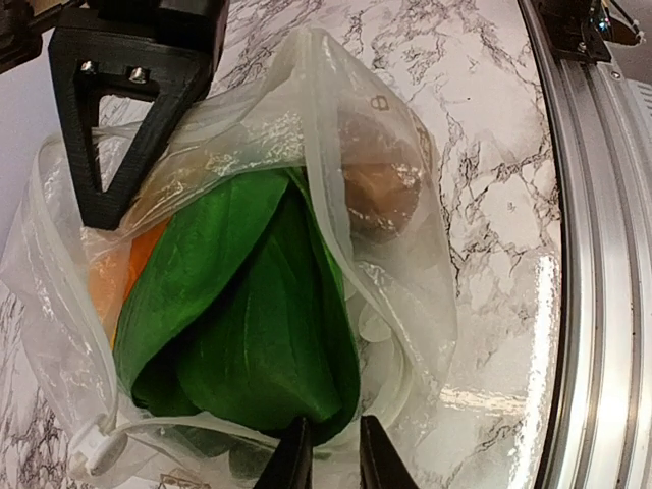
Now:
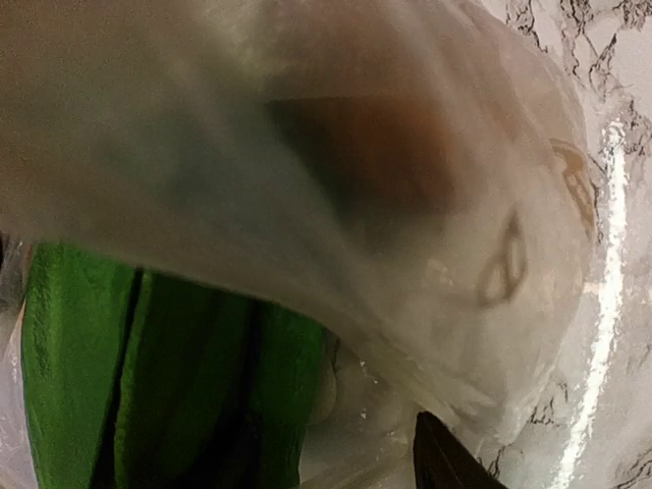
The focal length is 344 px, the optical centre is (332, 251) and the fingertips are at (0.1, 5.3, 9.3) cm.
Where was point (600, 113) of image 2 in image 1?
[467, 231]
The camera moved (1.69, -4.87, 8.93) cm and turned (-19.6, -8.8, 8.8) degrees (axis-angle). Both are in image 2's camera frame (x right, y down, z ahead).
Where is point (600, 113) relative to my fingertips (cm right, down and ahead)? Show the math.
Same point in image 1: (467, 231)
Lens distortion: too large to triangulate
Depth: about 8.7 cm
Right of the camera: about 9.2 cm
Down from the camera: about -4.7 cm
Offset = (right, down, depth) - fingertips = (9.2, -4.7, 8.7) - (0.1, 5.3, 9.3) = (9.1, -10.0, -0.6) cm
Is that point where the fingertips would close? no
